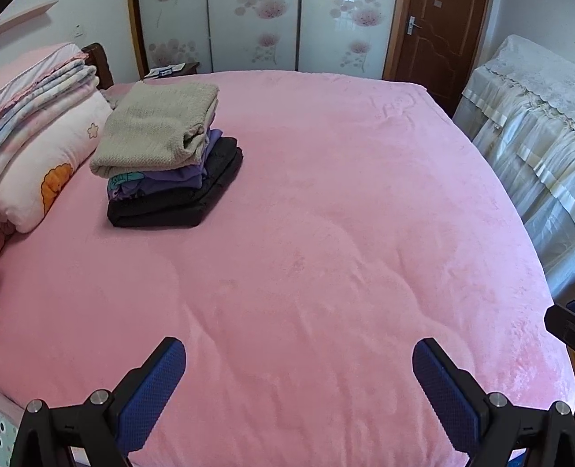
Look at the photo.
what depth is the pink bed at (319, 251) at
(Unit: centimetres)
That's 52.5 centimetres.
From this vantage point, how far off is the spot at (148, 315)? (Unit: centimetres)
43.1 centimetres.
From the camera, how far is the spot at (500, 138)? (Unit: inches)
I'd estimate 43.6 inches.
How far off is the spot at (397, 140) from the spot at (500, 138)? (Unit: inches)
It comes to 34.9 inches.
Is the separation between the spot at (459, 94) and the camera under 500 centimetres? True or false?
True.
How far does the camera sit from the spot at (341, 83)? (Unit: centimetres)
It's 123.6 centimetres away.
